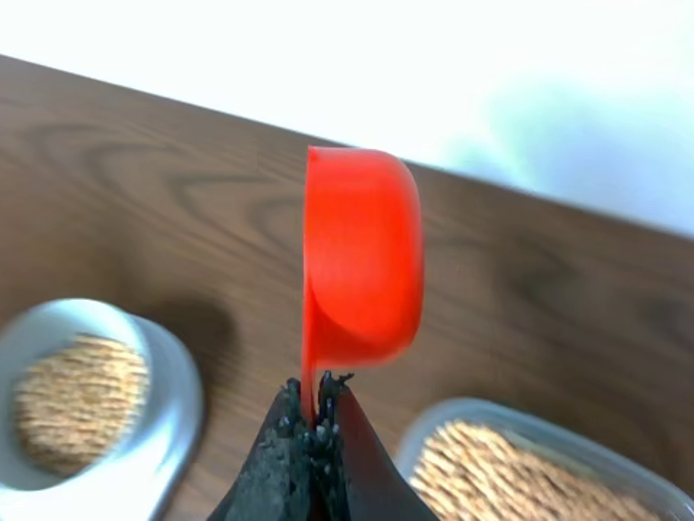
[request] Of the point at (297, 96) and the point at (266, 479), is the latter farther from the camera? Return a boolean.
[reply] False
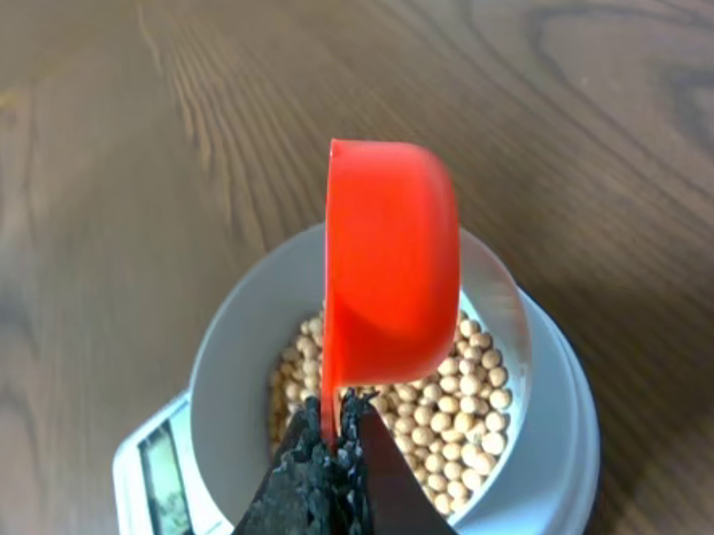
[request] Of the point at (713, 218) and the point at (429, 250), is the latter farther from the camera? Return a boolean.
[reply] False
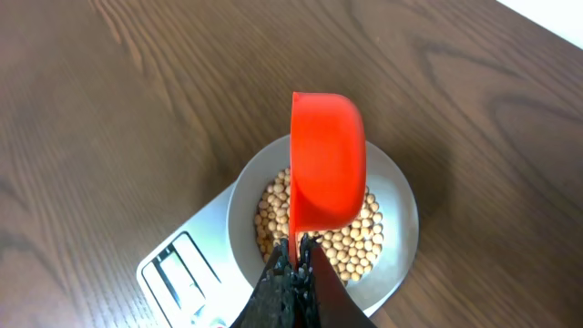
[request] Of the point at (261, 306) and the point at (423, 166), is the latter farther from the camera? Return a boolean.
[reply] True
